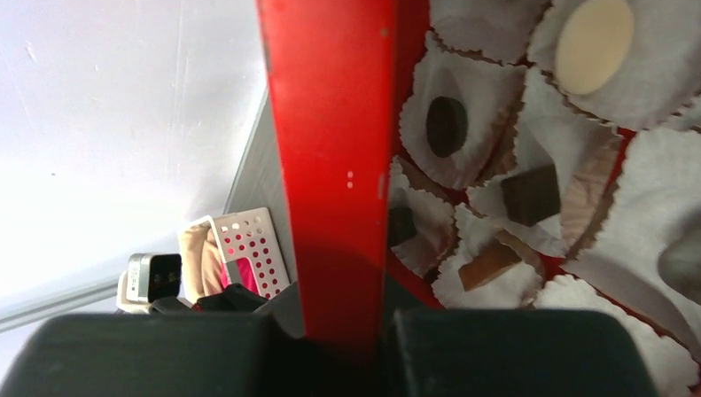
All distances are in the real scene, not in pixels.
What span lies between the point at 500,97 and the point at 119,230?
67.7 centimetres

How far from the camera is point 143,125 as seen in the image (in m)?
0.457

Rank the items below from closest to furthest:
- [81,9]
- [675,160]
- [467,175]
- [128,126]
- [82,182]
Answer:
[675,160] → [467,175] → [81,9] → [128,126] → [82,182]

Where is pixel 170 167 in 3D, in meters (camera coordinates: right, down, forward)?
(-0.263, -0.045, 0.563)

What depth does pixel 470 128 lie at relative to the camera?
0.224 m

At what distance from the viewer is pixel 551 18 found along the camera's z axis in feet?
0.570

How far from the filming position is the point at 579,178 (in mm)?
181

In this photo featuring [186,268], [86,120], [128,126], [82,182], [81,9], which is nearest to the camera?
[81,9]

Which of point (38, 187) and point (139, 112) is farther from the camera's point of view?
point (38, 187)

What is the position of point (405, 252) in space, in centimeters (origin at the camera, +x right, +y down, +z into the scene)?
(4.3, 4.2, 29.6)

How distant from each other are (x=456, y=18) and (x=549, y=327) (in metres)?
0.213

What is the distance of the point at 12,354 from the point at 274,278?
2.044 ft

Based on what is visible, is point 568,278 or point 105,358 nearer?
point 105,358

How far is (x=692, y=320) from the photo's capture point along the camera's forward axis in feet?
0.512

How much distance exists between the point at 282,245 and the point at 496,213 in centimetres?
37.1

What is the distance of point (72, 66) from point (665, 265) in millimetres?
452

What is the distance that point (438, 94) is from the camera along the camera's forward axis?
23.3 centimetres

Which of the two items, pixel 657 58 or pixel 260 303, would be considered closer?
pixel 657 58

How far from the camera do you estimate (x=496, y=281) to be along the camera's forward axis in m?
0.241

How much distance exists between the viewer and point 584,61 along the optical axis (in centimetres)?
16.5

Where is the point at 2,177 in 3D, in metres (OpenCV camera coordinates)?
(-0.391, -0.023, 0.430)

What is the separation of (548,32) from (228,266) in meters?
0.437

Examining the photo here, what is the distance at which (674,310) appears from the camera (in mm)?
160
